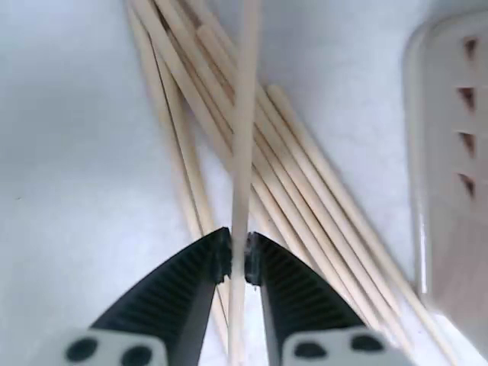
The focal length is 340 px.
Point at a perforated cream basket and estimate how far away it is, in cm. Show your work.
Location: (450, 152)
Endpoints: (445, 17), (445, 316)
Size in pixels = 316 − 17 = 299 px
Physical size ≈ 13.1 cm
Distance = focal length × physical size ÷ size in pixels = 340 × 13.1 ÷ 299 = 14.9 cm
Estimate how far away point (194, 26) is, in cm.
13.4
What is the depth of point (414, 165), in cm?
15.7
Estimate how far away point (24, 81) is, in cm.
13.4
